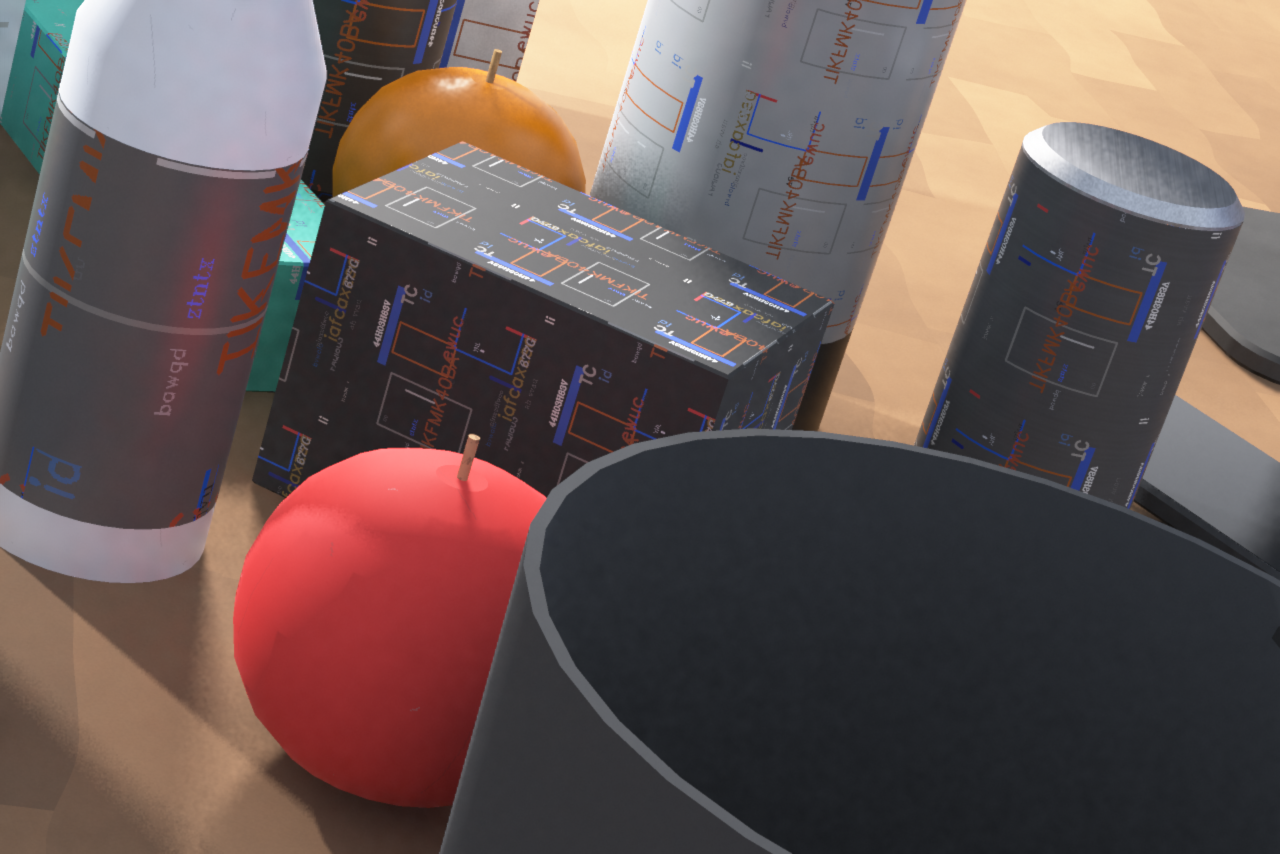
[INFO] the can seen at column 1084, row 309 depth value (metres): 0.861
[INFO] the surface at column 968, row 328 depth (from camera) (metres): 0.889
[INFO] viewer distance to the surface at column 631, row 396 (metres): 0.764
